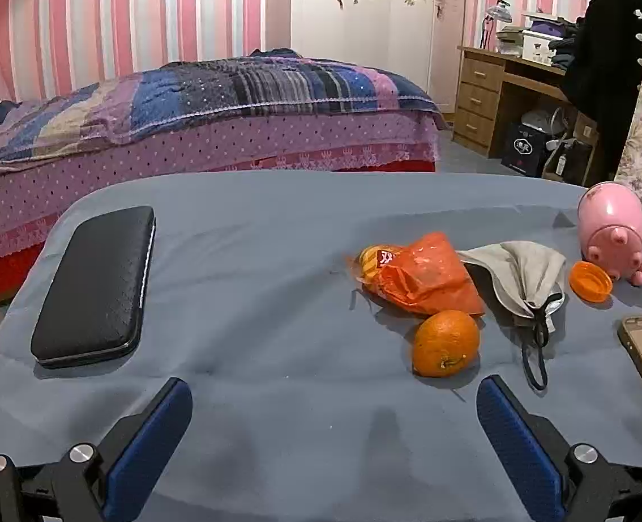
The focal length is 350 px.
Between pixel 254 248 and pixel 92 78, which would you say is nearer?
pixel 254 248

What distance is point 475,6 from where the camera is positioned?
2203mm

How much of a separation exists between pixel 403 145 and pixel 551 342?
1.094 m

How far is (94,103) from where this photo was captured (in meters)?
0.971

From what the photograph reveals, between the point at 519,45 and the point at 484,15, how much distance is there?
485 mm

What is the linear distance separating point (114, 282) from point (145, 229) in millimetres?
61

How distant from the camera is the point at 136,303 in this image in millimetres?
192

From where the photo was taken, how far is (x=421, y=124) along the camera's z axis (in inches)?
44.81

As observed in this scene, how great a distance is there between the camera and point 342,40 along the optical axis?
2.156m

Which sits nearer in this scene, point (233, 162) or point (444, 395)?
point (444, 395)

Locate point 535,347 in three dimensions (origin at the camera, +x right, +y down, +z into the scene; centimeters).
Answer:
(13.2, 5.1, 18.2)

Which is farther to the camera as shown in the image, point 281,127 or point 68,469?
point 281,127

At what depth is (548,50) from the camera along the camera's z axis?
1.552 metres

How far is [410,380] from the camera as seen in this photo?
16.8cm

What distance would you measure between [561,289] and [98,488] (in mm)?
259

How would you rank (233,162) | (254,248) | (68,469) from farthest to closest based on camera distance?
(233,162) > (254,248) > (68,469)

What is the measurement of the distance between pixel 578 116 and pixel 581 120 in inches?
1.86

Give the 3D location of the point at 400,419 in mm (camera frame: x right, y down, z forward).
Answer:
(37, 74, 150)

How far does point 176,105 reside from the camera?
0.856m

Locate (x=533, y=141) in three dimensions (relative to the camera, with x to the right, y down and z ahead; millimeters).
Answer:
(1310, -766, 1808)

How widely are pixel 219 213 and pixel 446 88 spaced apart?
305.3 cm

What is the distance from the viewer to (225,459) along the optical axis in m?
0.131

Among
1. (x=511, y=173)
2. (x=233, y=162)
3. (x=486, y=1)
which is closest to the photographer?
(x=233, y=162)
